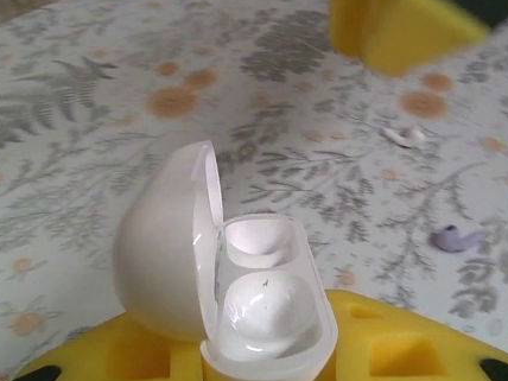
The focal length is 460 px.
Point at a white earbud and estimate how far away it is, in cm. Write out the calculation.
Location: (412, 138)
Endpoints: (386, 137), (425, 137)
Apparent size = 425 − 386 = 39 px
True size ≈ 3.0 cm
Distance = focal length × true size / apparent size = 460 × 3.0 / 39 = 35.4 cm
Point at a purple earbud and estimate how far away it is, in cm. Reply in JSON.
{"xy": [449, 239], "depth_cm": 28.4}
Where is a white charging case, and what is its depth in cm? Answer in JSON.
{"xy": [235, 286], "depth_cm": 7.5}
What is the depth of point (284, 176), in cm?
34.1
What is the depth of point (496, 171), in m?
0.341
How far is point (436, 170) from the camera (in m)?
0.343
